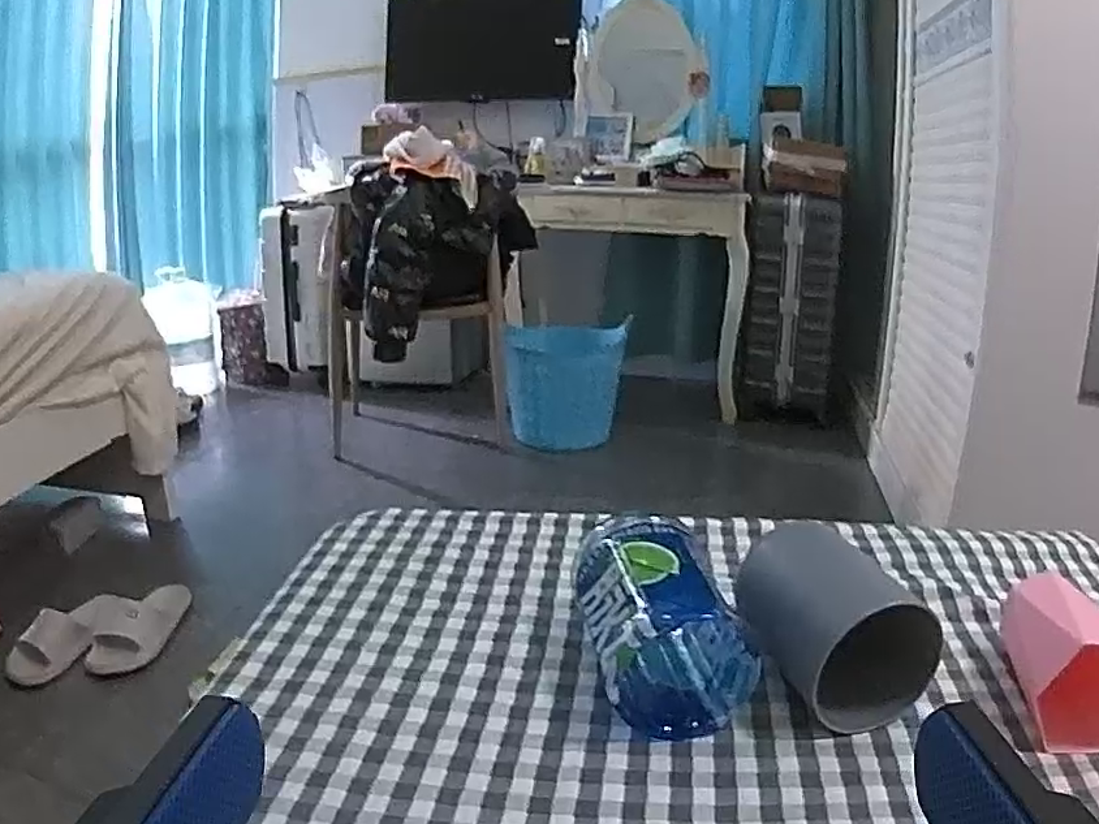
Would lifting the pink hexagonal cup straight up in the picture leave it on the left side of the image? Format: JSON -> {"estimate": "no"}
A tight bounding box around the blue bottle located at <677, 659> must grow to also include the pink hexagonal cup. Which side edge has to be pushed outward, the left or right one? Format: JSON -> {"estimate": "right"}
